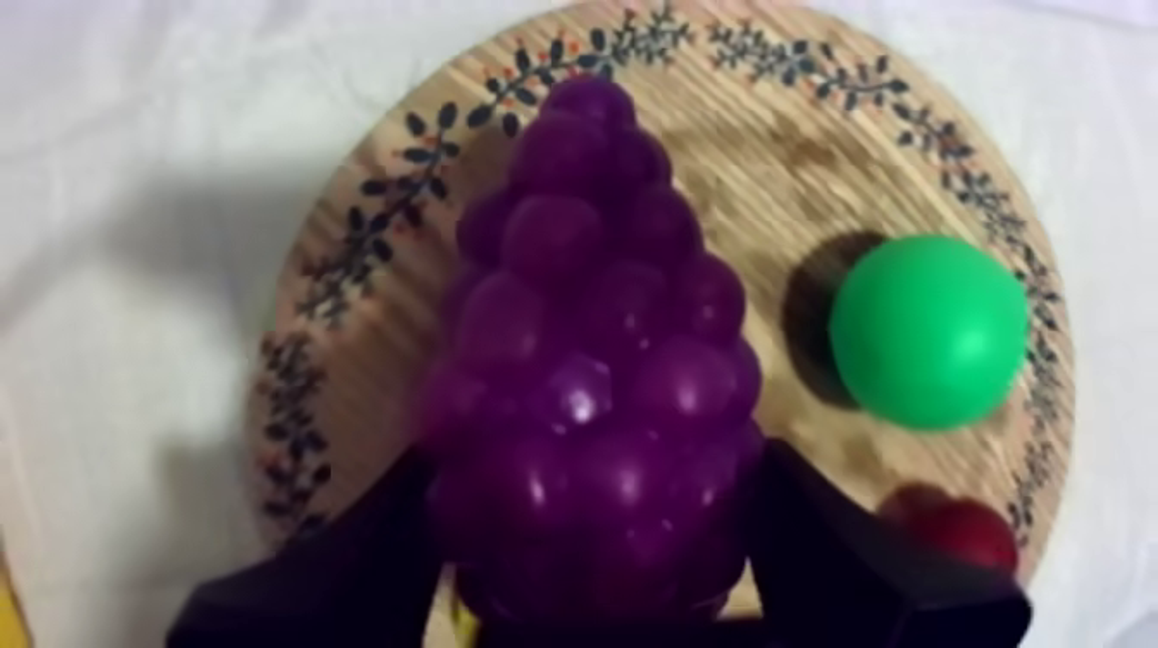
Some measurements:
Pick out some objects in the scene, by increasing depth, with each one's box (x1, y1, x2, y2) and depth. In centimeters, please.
1. green ball: [829, 236, 1029, 431], 17.5 cm
2. red toy fruit: [881, 484, 1018, 574], 19.9 cm
3. round wooden board: [250, 2, 1074, 581], 22.1 cm

